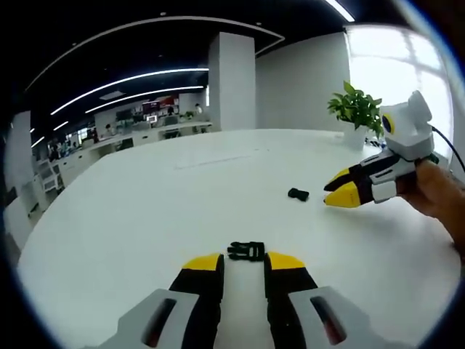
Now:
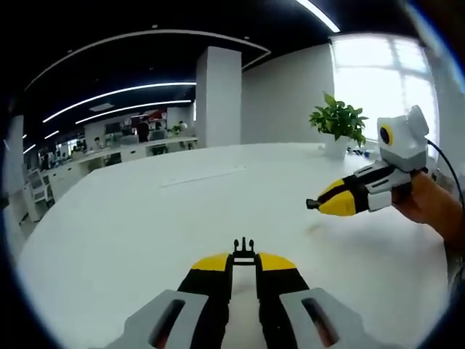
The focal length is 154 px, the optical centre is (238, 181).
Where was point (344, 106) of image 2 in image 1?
[363, 95]
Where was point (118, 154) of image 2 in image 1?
[130, 139]
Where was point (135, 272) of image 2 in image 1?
[149, 272]
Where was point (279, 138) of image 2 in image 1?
[293, 125]
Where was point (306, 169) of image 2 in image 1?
[329, 156]
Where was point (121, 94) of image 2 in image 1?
[131, 81]
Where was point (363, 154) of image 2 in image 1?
[380, 146]
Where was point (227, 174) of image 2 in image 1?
[248, 157]
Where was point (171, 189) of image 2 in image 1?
[189, 173]
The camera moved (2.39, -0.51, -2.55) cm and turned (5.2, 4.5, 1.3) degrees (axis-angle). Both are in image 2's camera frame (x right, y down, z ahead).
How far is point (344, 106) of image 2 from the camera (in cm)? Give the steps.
Match in image 1: (363, 95)
Lens distortion: too large to triangulate
Depth: about 65.2 cm
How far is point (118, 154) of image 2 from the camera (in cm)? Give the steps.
Match in image 1: (130, 139)
Lens distortion: too large to triangulate
Depth: about 172.5 cm
